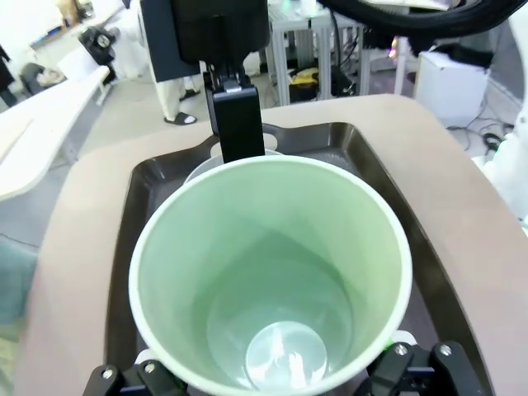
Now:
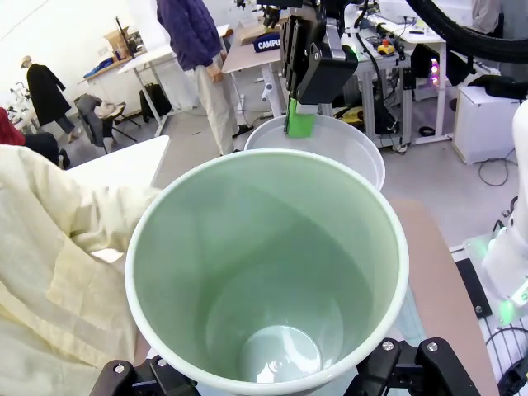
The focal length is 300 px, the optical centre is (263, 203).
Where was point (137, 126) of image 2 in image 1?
hidden
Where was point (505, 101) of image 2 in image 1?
[469, 68]
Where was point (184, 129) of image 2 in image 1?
[128, 96]
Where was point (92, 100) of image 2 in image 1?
[35, 67]
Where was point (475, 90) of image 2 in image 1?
[438, 55]
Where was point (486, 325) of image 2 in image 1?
hidden
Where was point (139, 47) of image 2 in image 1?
[88, 14]
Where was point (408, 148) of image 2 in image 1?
hidden
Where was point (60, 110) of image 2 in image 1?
[4, 83]
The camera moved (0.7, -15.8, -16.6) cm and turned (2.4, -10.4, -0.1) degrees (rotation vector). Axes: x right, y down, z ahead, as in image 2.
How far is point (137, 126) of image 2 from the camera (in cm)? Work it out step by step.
Match in image 1: hidden, so can't triangulate
Estimated depth: about 346.7 cm
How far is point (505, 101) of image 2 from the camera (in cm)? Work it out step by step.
Match in image 1: (469, 68)
Lens distortion: too large to triangulate
Estimated depth: about 140.6 cm
